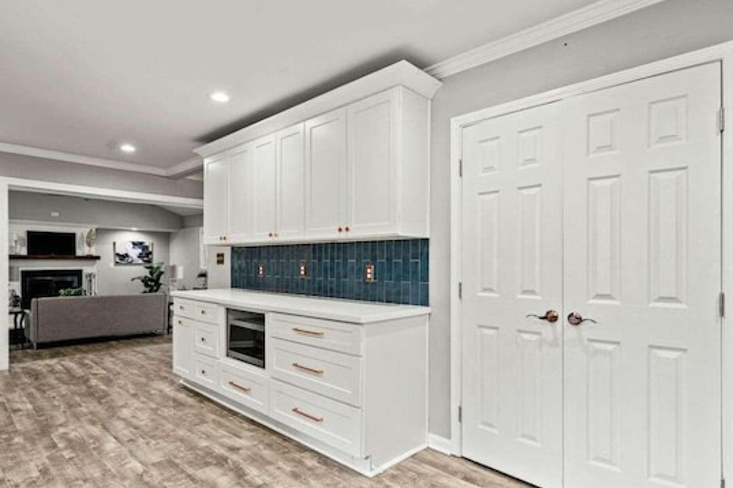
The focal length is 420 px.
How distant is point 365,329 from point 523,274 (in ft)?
3.13

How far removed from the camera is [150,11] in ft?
7.47

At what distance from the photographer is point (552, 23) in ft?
7.65

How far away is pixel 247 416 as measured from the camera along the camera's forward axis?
10.9ft

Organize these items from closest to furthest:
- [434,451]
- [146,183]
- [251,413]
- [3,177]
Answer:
[434,451] < [251,413] < [3,177] < [146,183]

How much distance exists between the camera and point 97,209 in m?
9.92

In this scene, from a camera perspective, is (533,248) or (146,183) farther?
(146,183)

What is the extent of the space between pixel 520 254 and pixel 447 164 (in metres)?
0.77

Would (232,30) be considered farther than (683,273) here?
Yes

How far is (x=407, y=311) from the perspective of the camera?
2.68m

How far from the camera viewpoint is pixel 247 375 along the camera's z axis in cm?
321

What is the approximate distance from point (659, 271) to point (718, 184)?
43 cm

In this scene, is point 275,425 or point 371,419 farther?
point 275,425

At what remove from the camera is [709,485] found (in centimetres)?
181

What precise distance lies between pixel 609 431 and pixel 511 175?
1431 mm

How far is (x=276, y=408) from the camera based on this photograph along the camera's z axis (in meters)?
2.95

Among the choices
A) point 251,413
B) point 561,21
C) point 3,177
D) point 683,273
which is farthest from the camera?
point 3,177

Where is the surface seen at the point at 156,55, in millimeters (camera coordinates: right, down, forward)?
(-1356, -1216, 2760)

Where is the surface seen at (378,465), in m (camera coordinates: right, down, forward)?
(0.07, 1.32, 2.47)

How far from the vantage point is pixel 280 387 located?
2.92 m

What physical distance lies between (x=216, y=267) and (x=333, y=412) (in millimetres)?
3051

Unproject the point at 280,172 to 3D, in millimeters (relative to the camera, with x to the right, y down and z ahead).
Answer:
(-715, -592, 3531)

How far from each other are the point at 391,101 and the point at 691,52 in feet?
5.00
